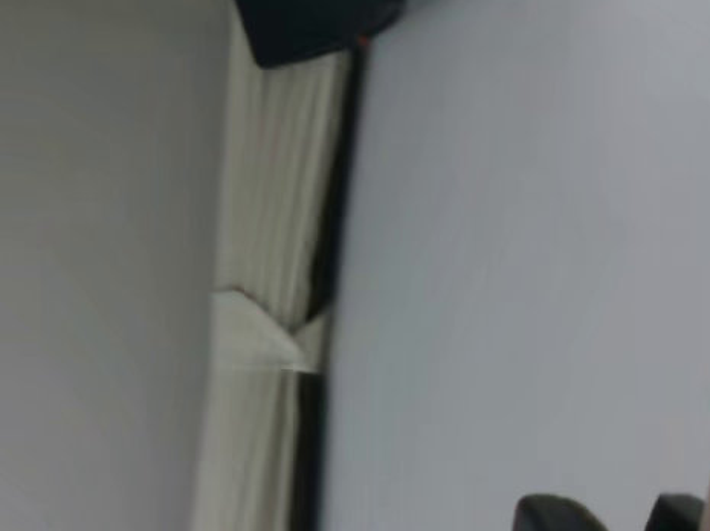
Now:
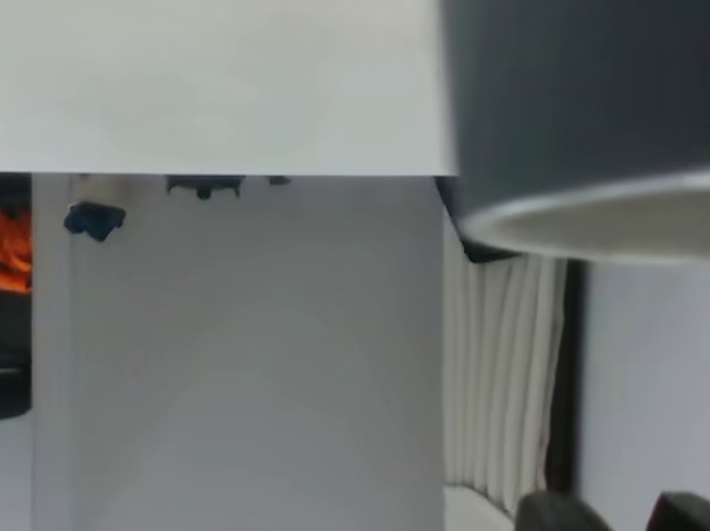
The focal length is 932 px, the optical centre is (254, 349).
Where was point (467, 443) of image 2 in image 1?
[241, 249]
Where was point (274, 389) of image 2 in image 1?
[50, 186]
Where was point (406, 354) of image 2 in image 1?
[188, 162]
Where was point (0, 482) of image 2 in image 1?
out of view
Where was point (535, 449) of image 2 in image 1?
[303, 251]
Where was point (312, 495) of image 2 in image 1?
[85, 297]
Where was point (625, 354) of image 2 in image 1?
[391, 156]
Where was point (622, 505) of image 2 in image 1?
[375, 298]
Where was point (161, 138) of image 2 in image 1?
out of view
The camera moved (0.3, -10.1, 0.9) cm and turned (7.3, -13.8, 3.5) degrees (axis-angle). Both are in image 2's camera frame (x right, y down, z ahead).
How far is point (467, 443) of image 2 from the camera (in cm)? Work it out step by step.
Same point in image 1: (241, 249)
Lens distortion: small
Without the rotation = (241, 249) rotated by (-7.3, 13.8, -3.5) degrees = (466, 362)
Disparity in y = 362 - 443 = -81 px
Pixels from centre = 362 - 349 = 13 px
Depth = (focal length * move down - pixels from centre * move ahead) / disparity = (932 * (-10.1) - 13 * 0.9) / (-81) = (-9413.2 - 11.7) / (-81) = -9424.9 / (-81) = 116.4 cm
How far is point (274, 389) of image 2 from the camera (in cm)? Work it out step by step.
Same point in image 1: (50, 186)
Lens distortion: small
Without the rotation = (50, 186) rotated by (-7.3, 13.8, -3.5) degrees = (273, 315)
Disparity in y = 315 - 389 = -74 px
Pixels from centre = 315 - 349 = -34 px
Depth = (focal length * move down - pixels from centre * move ahead) / disparity = (932 * (-10.1) - (-34) * 0.9) / (-74) = (-9413.2 - (-30.6)) / (-74) = -9382.6 / (-74) = 126.8 cm
